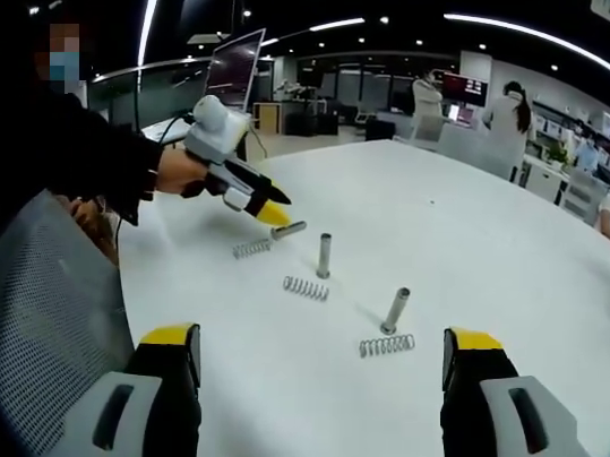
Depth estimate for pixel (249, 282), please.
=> Somewhere near 11.2 inches.
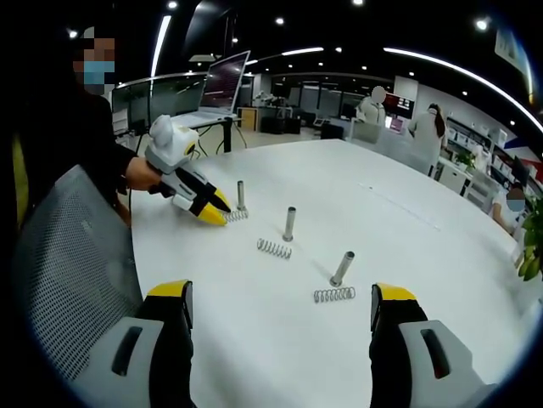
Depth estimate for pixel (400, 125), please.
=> Somewhere near 96.1 inches.
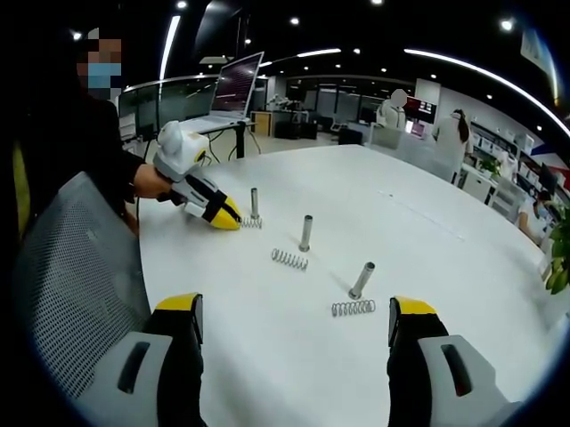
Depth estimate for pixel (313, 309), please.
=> Somewhere near 8.0 inches.
